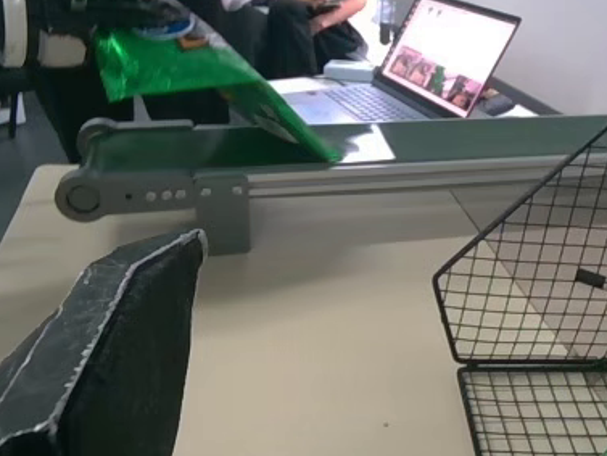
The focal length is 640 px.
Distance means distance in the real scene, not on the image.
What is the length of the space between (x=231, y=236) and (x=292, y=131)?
101mm

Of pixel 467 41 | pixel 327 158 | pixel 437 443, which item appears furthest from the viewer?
pixel 467 41

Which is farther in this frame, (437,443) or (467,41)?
(467,41)

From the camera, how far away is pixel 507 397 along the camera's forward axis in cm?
39.5

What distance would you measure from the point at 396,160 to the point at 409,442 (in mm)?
255

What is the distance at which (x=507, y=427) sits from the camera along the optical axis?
37.3cm

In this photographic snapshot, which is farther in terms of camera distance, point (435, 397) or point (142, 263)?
point (435, 397)

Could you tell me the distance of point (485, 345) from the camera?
1.413 feet

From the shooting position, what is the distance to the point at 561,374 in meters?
0.410

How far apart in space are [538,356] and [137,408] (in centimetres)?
39.4

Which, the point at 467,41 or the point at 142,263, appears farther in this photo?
the point at 467,41

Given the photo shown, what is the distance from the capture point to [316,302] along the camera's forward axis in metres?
0.476

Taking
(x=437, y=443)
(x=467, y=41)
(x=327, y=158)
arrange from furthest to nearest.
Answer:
1. (x=467, y=41)
2. (x=327, y=158)
3. (x=437, y=443)

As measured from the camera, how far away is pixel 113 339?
0.229 feet

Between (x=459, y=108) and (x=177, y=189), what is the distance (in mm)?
742

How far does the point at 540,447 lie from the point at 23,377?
13.99 inches

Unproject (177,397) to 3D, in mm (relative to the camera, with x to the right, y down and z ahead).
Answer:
(-17, 23, 89)

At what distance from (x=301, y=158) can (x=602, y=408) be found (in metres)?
0.294

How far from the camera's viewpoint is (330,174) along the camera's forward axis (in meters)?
0.529

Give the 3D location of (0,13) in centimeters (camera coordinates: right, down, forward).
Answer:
(-18.5, -13.2, 39.6)

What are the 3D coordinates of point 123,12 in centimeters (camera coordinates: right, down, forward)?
(-12.2, -14.7, 43.2)

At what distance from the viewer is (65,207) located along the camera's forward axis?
484mm

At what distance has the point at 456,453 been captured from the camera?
1.181 ft
